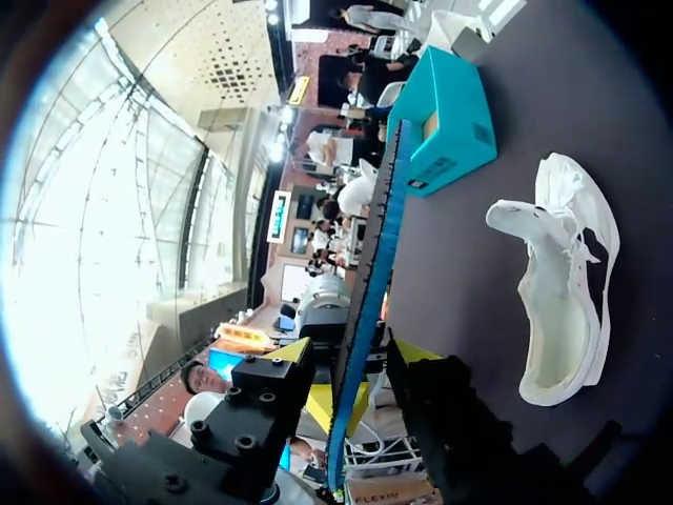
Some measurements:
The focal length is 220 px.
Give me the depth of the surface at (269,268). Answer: approximately 265.3 in
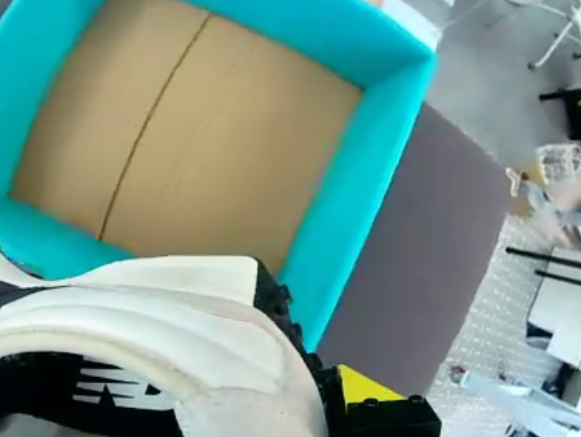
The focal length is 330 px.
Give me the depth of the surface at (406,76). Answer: approximately 10.9 in
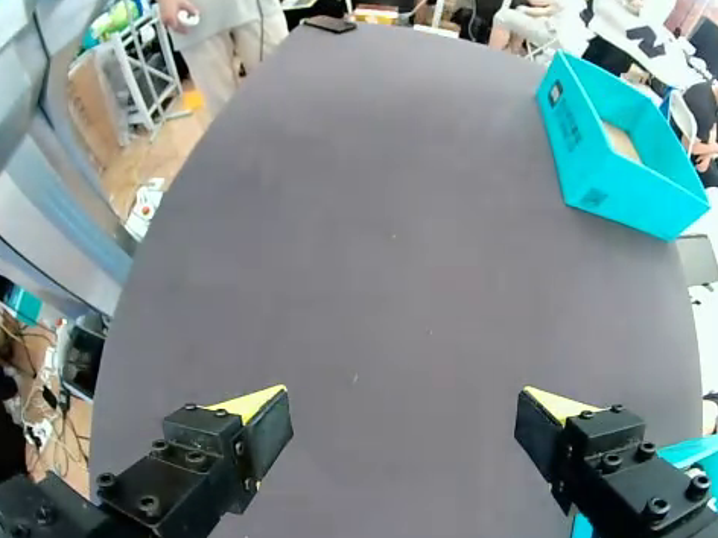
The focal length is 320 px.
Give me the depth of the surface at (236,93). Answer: approximately 21.8 in
